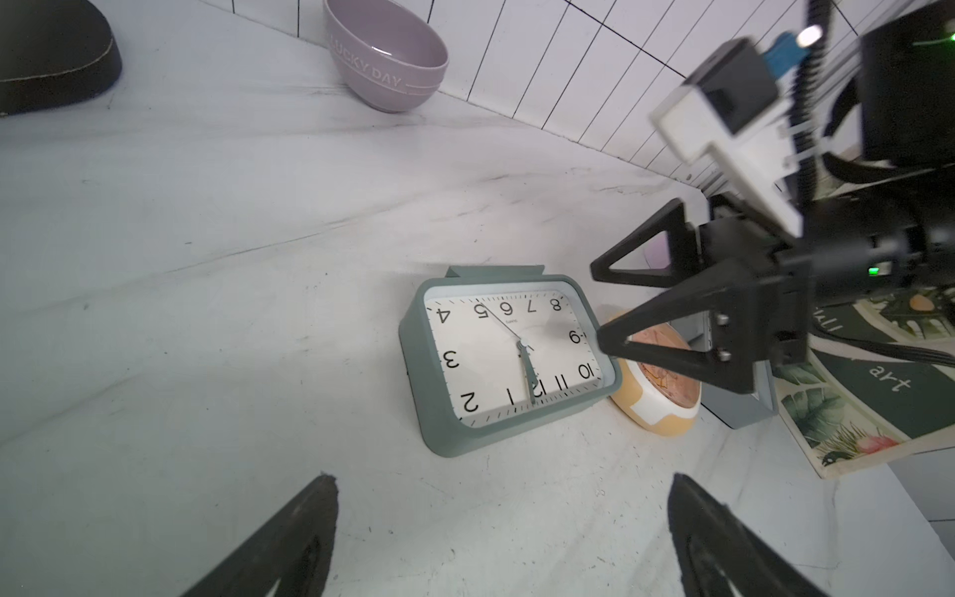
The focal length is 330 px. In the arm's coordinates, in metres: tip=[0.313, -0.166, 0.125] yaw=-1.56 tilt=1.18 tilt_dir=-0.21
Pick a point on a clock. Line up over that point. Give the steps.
Clock: at (505, 361)
Where the gripper would land: (395, 529)
Offset right in the image ≈ 0.048 m
Offset up in the image ≈ 0.085 m
Image right, in the arm's axes = (cos(yaw), sin(yaw)) = (cos(-1.56), sin(-1.56)) = (0.011, -1.000)
Image up, in the arm's axes = (-sin(yaw), cos(yaw)) = (1.000, 0.011)
Move = offset right × image right + offset up × image up = 0.048 × (0.011, -1.000) + 0.085 × (1.000, 0.011) = (0.086, -0.047) m
New position = tip + move = (0.313, -0.166) + (0.086, -0.047) = (0.399, -0.213) m
Distance to move = √(0.086² + (-0.047)²) = 0.098 m
Lined up before the move (within 0.02 m)? 0.098 ≥ 0.02, so no
